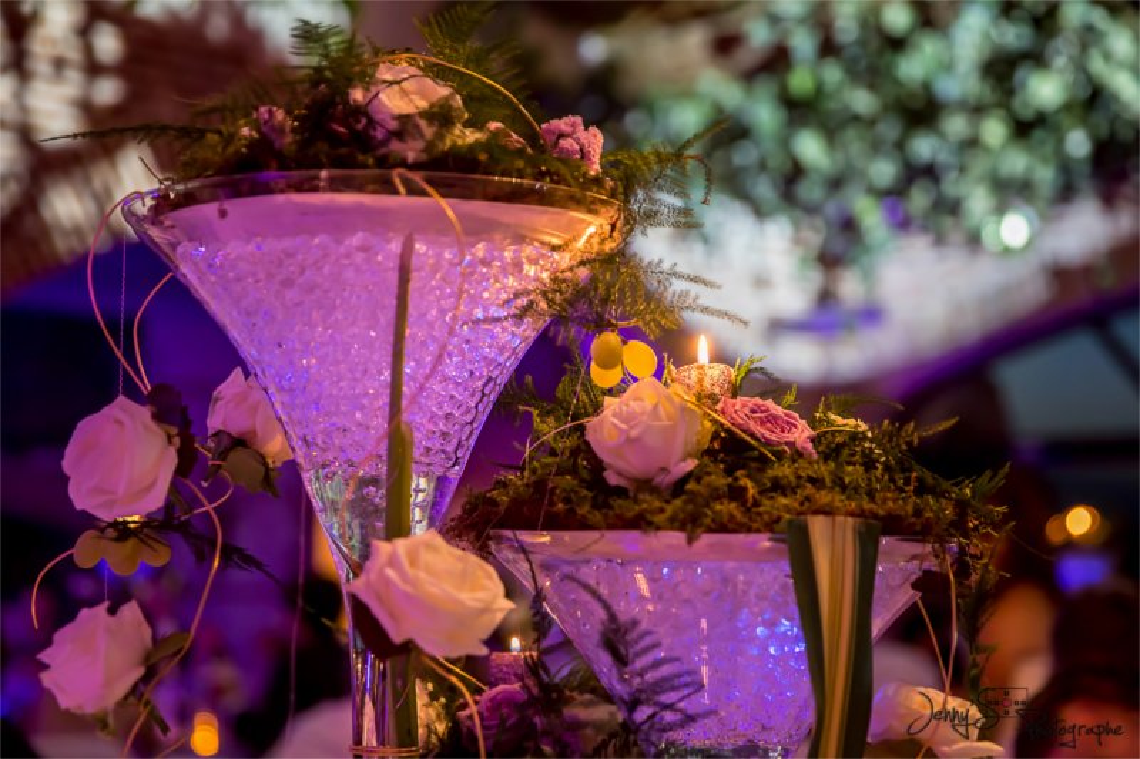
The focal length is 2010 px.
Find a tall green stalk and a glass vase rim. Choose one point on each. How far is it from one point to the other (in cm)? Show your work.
Tall green stalk: at (401, 501), depth ≈ 100.9 cm
Glass vase rim: at (348, 177), depth ≈ 99.7 cm
Difference in the image plane ≈ 16.4 cm
Depth difference = 100.9 - 99.7 = 1.2 cm
Straight-line distance = sqrt(difference in the image plane^2 + depth difference^2) = sqrt(16.4^2 + 1.2^2) = 16.4 cm
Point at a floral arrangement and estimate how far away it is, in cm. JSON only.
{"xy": [721, 466], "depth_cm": 104.2}
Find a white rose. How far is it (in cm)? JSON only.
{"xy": [432, 594], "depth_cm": 92.1}
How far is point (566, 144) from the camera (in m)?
1.074
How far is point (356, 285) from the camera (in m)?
1.031
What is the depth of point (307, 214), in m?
1.005
